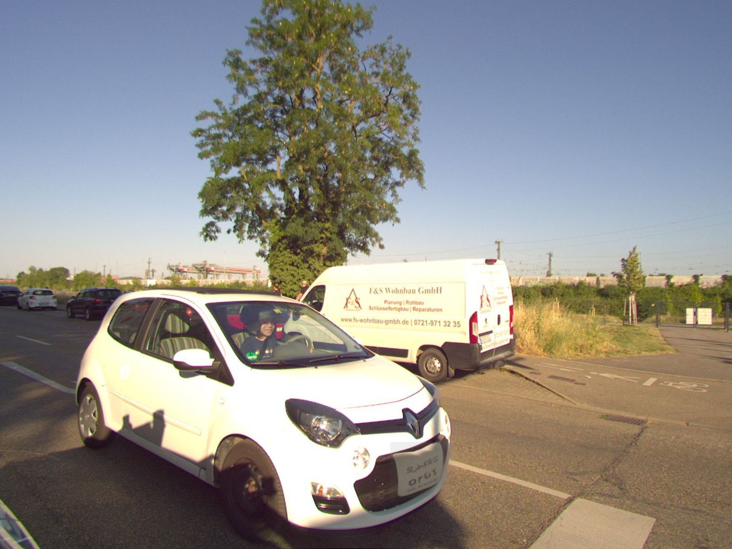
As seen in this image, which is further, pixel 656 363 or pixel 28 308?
pixel 28 308

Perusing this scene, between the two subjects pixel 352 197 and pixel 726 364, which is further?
pixel 352 197

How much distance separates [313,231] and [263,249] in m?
5.24

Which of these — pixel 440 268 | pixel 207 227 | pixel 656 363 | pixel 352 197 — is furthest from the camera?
pixel 207 227

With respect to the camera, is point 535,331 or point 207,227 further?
point 207,227

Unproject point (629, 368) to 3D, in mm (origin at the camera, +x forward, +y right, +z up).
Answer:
(11114, 6243, -2168)

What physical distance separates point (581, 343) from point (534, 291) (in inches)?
77.0

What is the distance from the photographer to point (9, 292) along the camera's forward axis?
115 ft

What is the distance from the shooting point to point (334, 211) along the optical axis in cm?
2196

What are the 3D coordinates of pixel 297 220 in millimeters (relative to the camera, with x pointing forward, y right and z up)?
(20495, -3109, 2375)

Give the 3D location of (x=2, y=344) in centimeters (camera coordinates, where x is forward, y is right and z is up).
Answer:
(1144, -940, -175)

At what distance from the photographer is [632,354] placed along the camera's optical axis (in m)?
14.0

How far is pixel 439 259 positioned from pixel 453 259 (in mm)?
357

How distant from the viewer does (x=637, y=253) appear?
110 feet

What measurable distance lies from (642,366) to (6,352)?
48.7 feet

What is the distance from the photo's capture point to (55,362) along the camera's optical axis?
28.9 feet

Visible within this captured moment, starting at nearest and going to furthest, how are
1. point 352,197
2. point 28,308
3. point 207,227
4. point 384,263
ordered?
point 384,263, point 352,197, point 207,227, point 28,308

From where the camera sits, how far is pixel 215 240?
22.1 metres

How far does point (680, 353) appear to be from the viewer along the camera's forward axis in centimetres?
1437

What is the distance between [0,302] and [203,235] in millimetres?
24921

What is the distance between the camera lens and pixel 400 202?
2526cm

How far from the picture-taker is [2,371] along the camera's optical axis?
24.7 ft

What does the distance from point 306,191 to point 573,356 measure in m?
14.3
